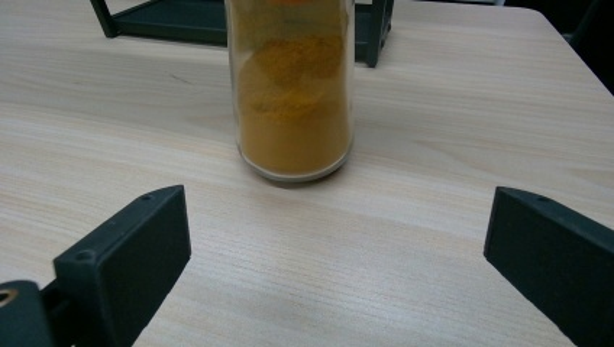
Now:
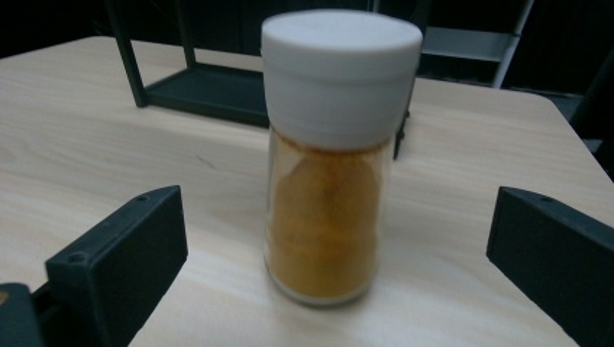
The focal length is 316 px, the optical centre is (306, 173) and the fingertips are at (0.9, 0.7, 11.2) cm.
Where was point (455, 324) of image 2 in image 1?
[430, 194]
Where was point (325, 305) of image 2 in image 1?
[299, 182]
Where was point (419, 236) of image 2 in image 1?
[396, 127]
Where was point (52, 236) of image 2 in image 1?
[31, 148]
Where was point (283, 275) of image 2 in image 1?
[254, 152]
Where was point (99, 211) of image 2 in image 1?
[71, 124]
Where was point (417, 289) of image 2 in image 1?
[393, 168]
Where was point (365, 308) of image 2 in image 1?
[340, 185]
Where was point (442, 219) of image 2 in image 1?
[421, 112]
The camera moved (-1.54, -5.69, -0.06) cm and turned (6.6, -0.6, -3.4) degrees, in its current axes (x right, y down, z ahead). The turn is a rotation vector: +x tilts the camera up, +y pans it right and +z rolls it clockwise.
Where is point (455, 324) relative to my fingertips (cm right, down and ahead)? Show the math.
Same point in image 1: (430, 194)
Lens distortion: small
With the camera's turn undone = (430, 194) rotated by (-6.6, 0.6, 3.4) degrees = (433, 239)
Parallax in y = 239 - 324 = -85 px
Pixels from centre = 239 - 173 = 66 px
Depth = (focal length * move down - pixels from centre * move ahead) / parallax = (316 * (-5.69) - 66 * (-0.06)) / (-85) = (-1798.04 - (-3.96)) / (-85) = -1794.08 / (-85) = 21.1 cm
Right of the camera ~ 10.1 cm
Down from the camera ~ 10.3 cm
Offset = (right, down, depth) - fingertips = (10.1, 10.3, 21.1) - (0.9, 0.7, 11.2) = (9.2, 9.6, 9.9) cm
If I closed now, would that point be between the fingertips? no
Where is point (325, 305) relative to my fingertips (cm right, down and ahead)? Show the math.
Same point in image 1: (299, 182)
Lens distortion: small
With the camera's turn undone = (299, 182) rotated by (-6.6, 0.6, 3.4) degrees = (301, 218)
Parallax in y = 218 - 305 = -87 px
Pixels from centre = 218 - 173 = 45 px
Depth = (focal length * move down - pixels from centre * move ahead) / parallax = (316 * (-5.69) - 45 * (-0.06)) / (-87) = (-1798.04 - (-2.7)) / (-87) = -1795.34 / (-87) = 20.6 cm
Right of the camera = (x - centre x) * depth / focal length = (325 - 306) * 20.6 / 316 = 1.2 cm
Down from the camera = (y - centre y) * depth / focal length = (305 - 173) * 20.6 / 316 = 8.6 cm
Offset = (right, down, depth) - fingertips = (1.2, 8.6, 20.6) - (0.9, 0.7, 11.2) = (0.3, 7.9, 9.4) cm
If I closed now, would that point be between the fingertips? no
